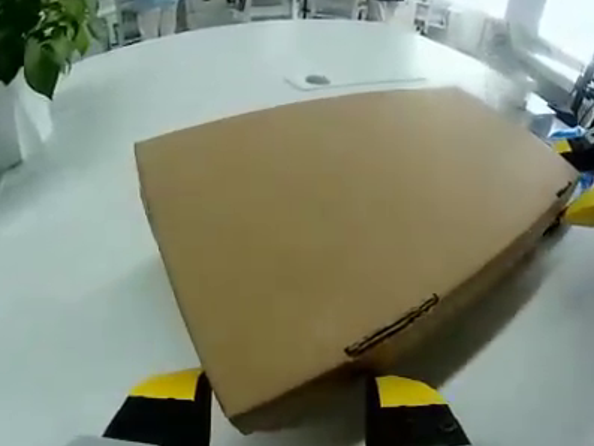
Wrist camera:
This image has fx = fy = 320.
Taking the flat brown cardboard shoe box @ (349, 220) as the closer one, how much farther is point (208, 32)? A rough figure will do.

625 millimetres.

Taking point (279, 165) as the closer one, how much farther is point (258, 26)? A rough figure will do.

654 millimetres.

Please report the distance between the lens and point (304, 325). A rough figure will do.

92 millimetres.

depth from camera for point (241, 346)
A rough figure will do.

87 millimetres.

Measure how far the flat brown cardboard shoe box @ (349, 220) and point (304, 325) are from each other. A rough figure will do.

47 millimetres.

camera to point (174, 288) distance pls
A rough figure will do.

102 millimetres.

How far is point (249, 362) from me, looking through this camera? A rough figure will do.

84 millimetres.

